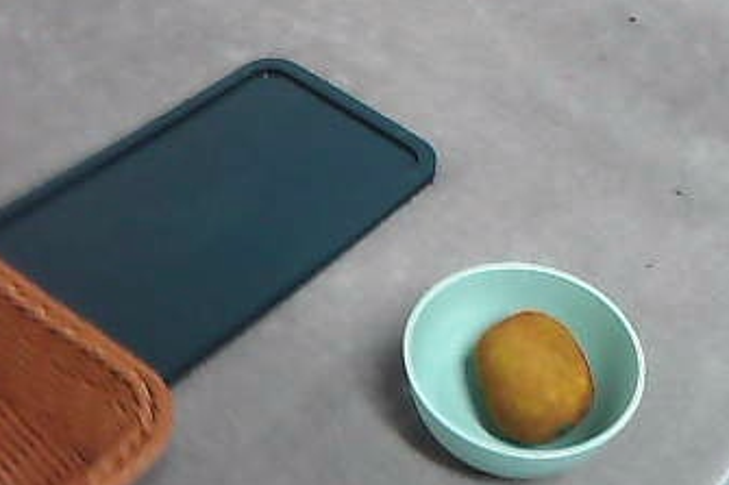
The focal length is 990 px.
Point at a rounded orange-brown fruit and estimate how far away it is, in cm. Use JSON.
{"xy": [534, 364], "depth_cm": 49.7}
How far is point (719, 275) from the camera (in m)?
0.615
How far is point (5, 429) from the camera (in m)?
0.477
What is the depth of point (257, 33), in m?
0.717
